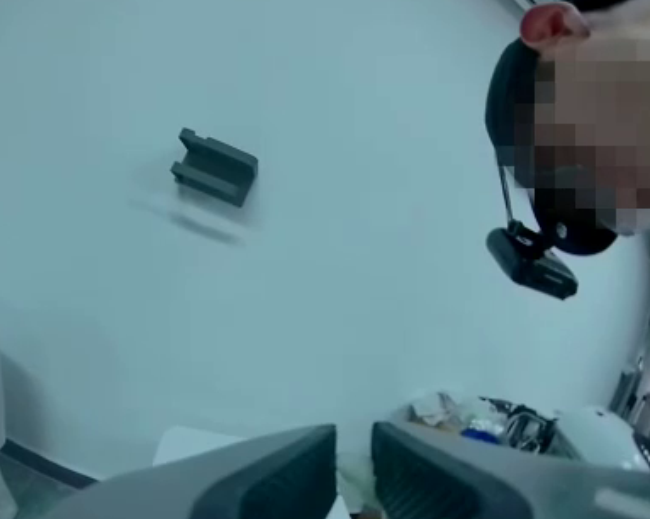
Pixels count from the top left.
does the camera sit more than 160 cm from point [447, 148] No
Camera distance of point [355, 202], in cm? 66.1 cm
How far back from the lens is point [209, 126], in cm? 57.1 cm
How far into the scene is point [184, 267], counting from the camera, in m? 0.572 m
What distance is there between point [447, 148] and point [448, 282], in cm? 41.8 cm
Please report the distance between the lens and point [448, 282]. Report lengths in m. 0.741 m
